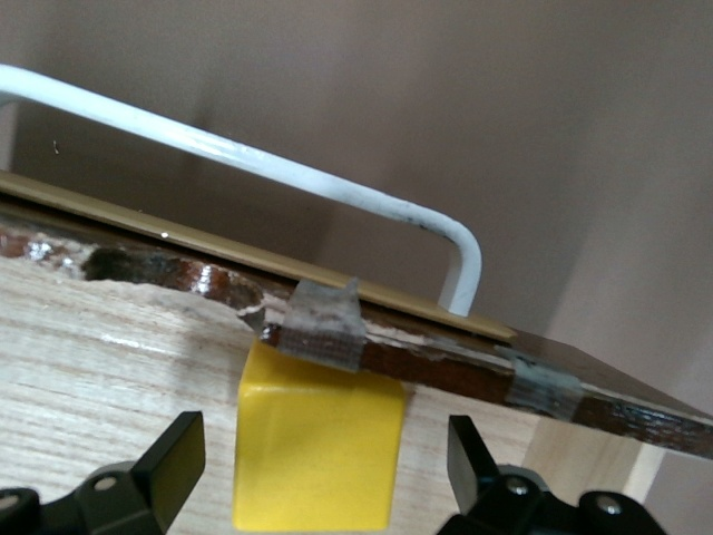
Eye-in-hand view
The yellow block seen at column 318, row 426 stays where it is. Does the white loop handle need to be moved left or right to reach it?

Right

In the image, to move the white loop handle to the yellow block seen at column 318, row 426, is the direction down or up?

Down

